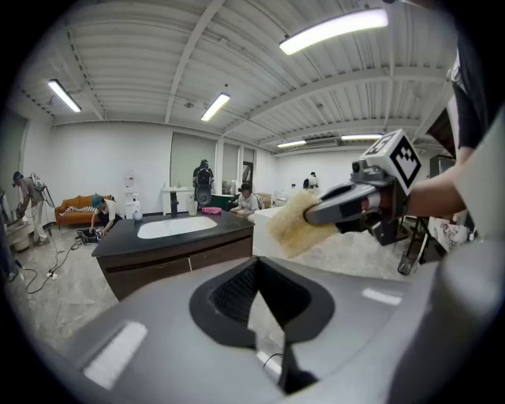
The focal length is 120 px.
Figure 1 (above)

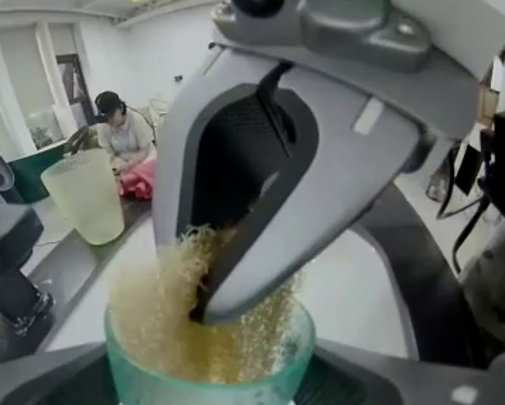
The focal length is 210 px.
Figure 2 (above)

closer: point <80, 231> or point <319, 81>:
Point <319, 81>.
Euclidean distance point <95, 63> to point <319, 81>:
5.01 m.
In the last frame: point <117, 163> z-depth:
1.58 m.
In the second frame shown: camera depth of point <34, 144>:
2.11 m.
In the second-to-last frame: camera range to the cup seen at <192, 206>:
0.80 m.
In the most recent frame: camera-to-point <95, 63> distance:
3.13 m.
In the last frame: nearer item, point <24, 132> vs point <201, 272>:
Point <201, 272>.
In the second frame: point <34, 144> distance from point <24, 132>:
0.25 m.
